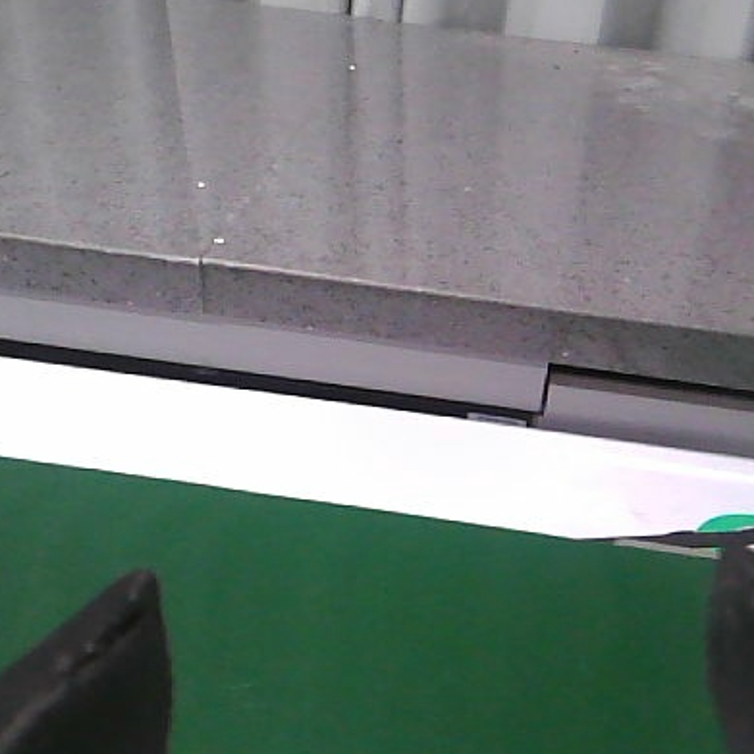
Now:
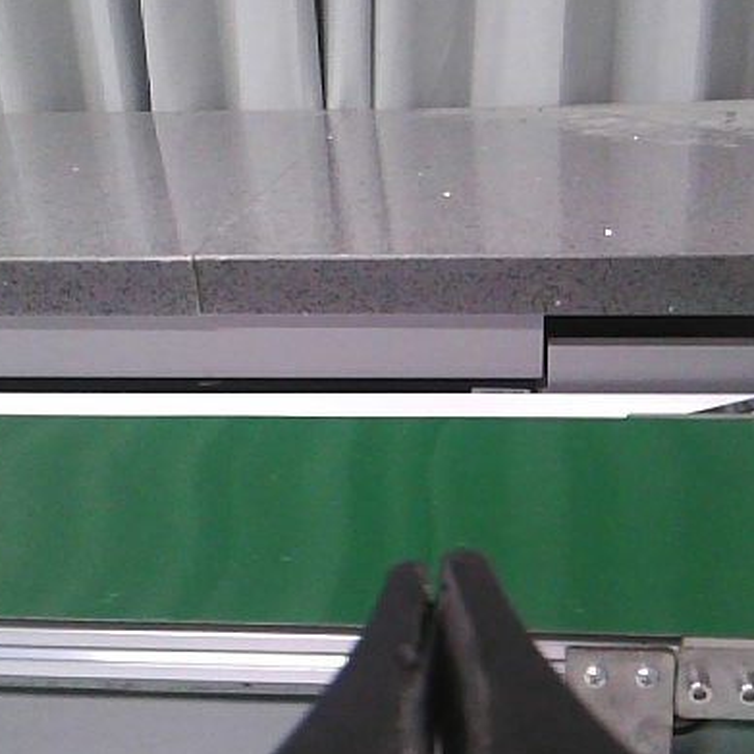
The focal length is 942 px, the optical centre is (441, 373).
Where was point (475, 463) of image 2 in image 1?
[463, 590]
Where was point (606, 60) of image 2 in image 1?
[653, 5]
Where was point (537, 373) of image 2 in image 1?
[535, 406]
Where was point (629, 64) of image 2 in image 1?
[677, 14]
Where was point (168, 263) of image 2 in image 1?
[175, 263]
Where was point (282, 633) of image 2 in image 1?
out of view
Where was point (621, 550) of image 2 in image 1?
[592, 735]
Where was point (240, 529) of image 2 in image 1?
[229, 653]
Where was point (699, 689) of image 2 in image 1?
out of view
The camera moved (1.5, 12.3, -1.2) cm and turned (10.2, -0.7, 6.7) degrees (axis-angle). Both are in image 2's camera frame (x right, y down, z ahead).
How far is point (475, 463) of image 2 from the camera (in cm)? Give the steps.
Match in image 1: (463, 590)
Lens distortion: small
Corrected for the turn = (463, 590) rotated by (-10.2, 0.7, -6.7) degrees = (513, 771)
Shift in y = 771 − 463 = 308 px
Pixels from centre = 771 − 373 = 398 px
Depth = (focal length × move down − pixels from centre × move ahead) ÷ shift = (942 × 12.3 − 398 × (-1.2)) ÷ 308 = (11586.6 − (-477.6)) ÷ 308 = 12064.2 ÷ 308 = 39.2 cm
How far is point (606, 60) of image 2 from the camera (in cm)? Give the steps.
Match in image 1: (653, 5)
Lens distortion: small
Corrected for the turn = (653, 5) rotated by (-10.2, 0.7, -6.7) degrees = (621, 165)
Shift in y = 165 − 60 = 105 px
Pixels from centre = 165 − 373 = -208 px
Depth = (focal length × move down − pixels from centre × move ahead) ÷ shift = (942 × 12.3 − (-208) × (-1.2)) ÷ 105 = (11586.6 − 249.6) ÷ 105 = 11337 ÷ 105 = 108.0 cm
